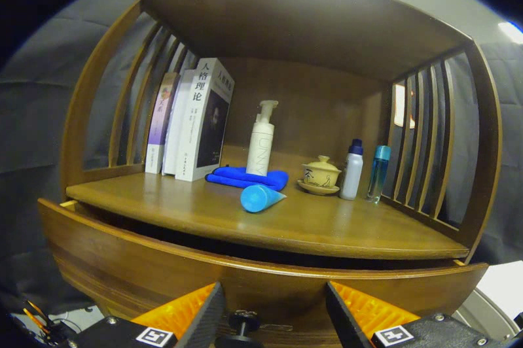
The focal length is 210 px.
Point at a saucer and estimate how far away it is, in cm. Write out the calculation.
Position in the image: (315, 190)
Endpoints: (297, 184), (335, 192)
Size in the image = √((335 − 297)² + (192 − 184)²) = 39 px
Real size ≈ 7.7 cm
Distance from the camera = focal length × real size ÷ size in the image = 210 × 7.7 ÷ 39 = 41.5 cm
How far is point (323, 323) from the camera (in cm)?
14.0
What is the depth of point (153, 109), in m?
0.34
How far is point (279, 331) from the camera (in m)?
0.14
